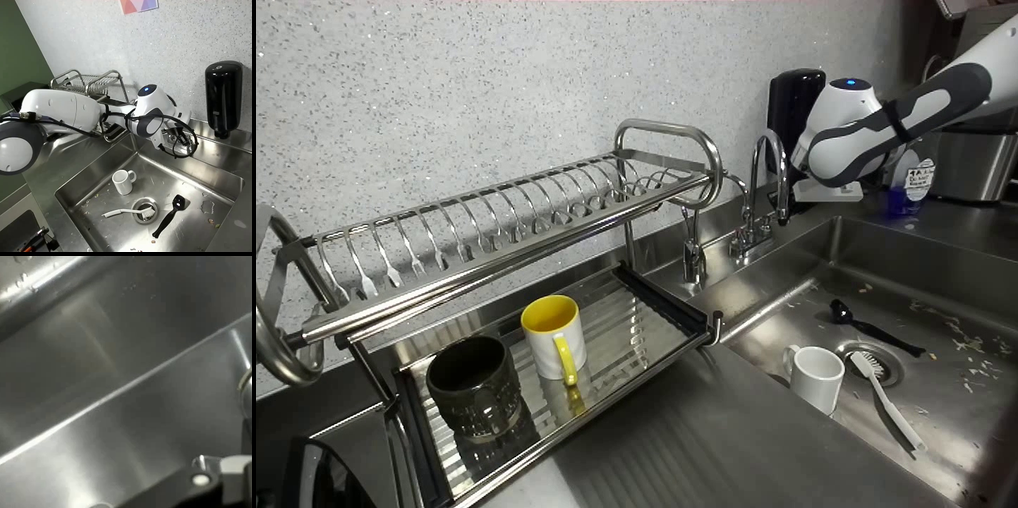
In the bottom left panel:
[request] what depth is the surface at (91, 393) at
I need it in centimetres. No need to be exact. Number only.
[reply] 22
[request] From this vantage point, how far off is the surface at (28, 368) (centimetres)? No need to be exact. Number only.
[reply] 29
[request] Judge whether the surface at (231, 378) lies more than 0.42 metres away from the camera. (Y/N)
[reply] N
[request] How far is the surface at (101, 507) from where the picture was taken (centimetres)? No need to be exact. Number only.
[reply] 25
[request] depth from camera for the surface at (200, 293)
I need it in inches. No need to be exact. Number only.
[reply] 9
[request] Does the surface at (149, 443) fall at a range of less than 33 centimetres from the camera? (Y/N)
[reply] Y
